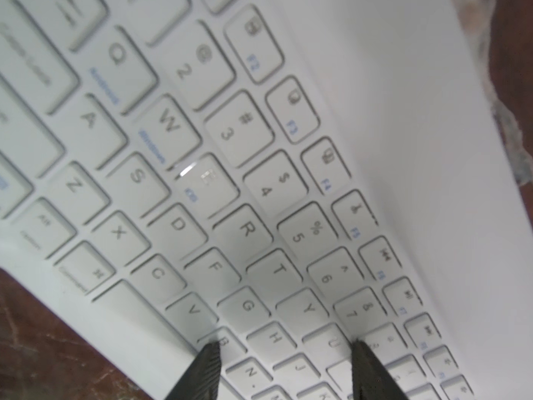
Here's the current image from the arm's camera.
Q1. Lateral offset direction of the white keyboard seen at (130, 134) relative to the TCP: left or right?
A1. Left.

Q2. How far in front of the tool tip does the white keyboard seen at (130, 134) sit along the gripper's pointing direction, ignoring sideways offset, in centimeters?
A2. About 0.8 cm.

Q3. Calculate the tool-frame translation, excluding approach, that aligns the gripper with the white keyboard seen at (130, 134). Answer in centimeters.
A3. Left by 4.1 cm, then up by 7.4 cm.

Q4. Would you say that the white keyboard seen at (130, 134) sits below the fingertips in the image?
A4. No.

